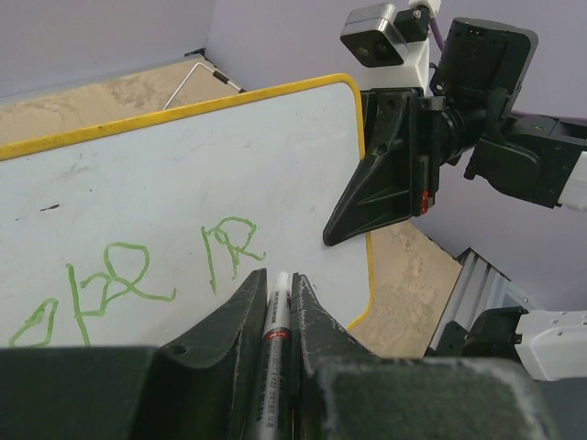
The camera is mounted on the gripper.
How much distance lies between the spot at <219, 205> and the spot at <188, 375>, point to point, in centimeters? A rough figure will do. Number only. 17
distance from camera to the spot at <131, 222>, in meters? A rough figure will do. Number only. 0.18
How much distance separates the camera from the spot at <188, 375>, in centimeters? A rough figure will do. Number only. 5
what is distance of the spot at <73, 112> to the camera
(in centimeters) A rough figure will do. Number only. 56
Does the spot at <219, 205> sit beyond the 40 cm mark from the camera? Nope.
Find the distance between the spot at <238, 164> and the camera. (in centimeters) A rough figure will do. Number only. 21
